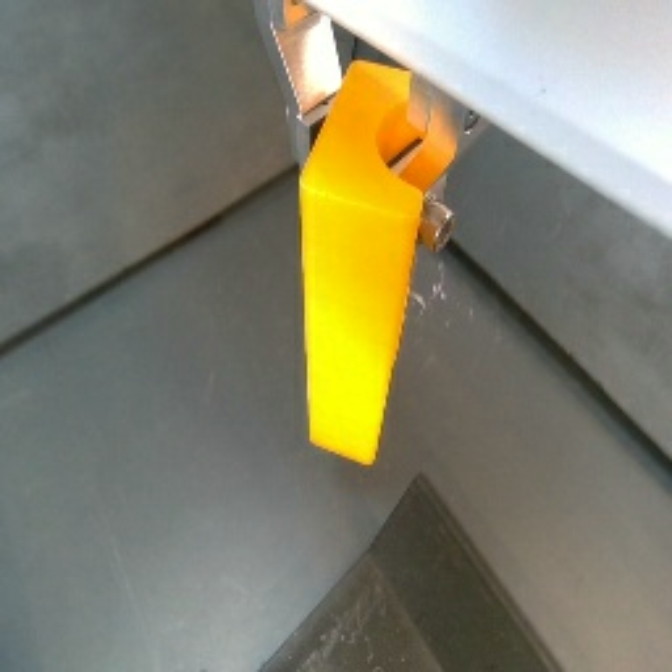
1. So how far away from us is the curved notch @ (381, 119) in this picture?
12.6 cm.
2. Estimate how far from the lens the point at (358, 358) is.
14.5 cm.
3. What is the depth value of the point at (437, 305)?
27.4 cm.
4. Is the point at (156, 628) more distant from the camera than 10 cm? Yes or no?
Yes.
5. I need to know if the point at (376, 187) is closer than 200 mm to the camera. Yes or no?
Yes.
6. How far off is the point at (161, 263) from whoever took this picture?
29.3 cm.
